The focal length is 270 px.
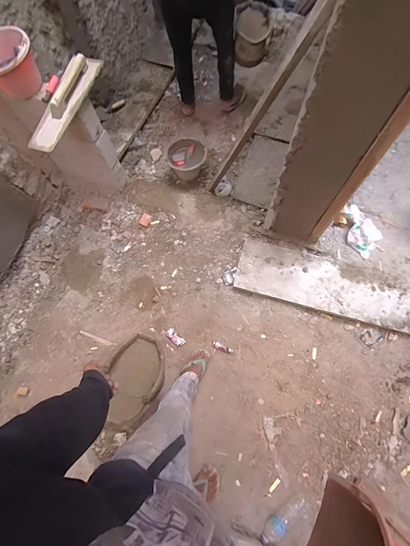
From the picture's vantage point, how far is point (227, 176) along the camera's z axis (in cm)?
173.4

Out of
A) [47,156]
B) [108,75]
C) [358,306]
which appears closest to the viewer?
[358,306]

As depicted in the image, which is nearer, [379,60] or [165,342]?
[379,60]

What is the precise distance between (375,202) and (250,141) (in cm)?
87.7

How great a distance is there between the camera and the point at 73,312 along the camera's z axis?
1.477m

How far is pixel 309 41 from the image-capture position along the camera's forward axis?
80.3 centimetres

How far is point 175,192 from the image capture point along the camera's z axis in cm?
171.2

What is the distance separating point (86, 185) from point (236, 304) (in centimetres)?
117.6

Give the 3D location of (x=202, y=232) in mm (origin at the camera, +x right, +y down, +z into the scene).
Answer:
(-16, -247, 1622)

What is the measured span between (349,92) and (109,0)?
6.188 ft

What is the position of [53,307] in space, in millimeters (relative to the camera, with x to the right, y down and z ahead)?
(-841, 190, 1483)

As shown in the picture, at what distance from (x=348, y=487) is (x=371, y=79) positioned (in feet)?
3.645

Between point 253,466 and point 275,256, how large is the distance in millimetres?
1008

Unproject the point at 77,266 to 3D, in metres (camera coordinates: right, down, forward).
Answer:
(-0.739, -0.038, 1.551)

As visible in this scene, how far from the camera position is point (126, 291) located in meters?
1.512

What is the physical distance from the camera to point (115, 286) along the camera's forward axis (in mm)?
1520

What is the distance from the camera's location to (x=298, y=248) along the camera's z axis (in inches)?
60.29

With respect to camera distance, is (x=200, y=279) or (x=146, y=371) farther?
(x=200, y=279)

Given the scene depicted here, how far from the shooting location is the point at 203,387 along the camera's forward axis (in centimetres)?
131.9

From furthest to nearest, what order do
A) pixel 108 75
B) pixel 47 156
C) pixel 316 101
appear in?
1. pixel 108 75
2. pixel 47 156
3. pixel 316 101

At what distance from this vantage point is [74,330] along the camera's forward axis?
1456mm

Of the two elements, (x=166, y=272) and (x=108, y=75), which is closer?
(x=166, y=272)

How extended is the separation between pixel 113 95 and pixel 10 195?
1138 millimetres
